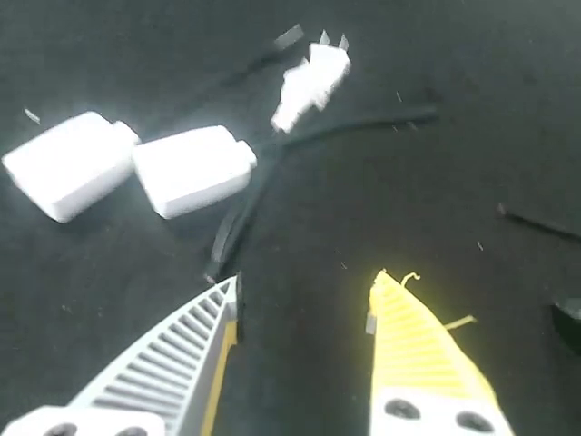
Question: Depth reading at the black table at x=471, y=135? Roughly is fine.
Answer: 0.27 m

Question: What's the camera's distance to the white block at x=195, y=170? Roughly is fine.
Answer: 0.20 m

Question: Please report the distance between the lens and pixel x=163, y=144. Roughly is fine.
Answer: 0.20 m

